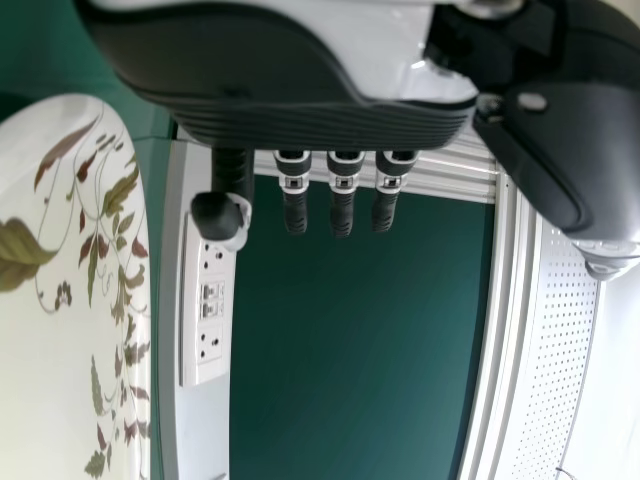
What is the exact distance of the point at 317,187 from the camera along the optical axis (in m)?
0.543

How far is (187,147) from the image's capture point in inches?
15.63
